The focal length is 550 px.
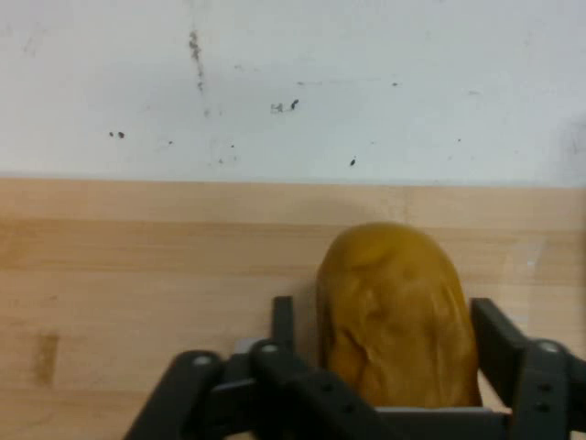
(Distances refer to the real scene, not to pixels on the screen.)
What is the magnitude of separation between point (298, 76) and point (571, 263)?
0.146 m

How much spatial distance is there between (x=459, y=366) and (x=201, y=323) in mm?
112

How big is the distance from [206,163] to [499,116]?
0.136 metres

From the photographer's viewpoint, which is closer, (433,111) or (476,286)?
(476,286)

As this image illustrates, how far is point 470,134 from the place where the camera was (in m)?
0.252

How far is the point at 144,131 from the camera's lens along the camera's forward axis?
10.32 inches

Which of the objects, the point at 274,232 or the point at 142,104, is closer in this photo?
the point at 274,232

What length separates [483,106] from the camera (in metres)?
0.257

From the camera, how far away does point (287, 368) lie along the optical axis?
0.407ft

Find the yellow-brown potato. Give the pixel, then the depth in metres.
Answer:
[395, 312], 0.151 metres

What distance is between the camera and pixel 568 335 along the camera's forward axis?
0.218 metres

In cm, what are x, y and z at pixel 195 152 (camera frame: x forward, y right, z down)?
(25.7, -4.5, -3.1)

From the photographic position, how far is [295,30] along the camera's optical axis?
278 millimetres

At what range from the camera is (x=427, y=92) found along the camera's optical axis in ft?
0.857

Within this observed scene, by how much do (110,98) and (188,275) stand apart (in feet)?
0.329

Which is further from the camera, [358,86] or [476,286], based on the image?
[358,86]

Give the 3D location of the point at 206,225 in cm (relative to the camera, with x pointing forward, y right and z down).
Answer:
(24.0, -3.8, 0.3)

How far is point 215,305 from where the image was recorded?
0.746 ft
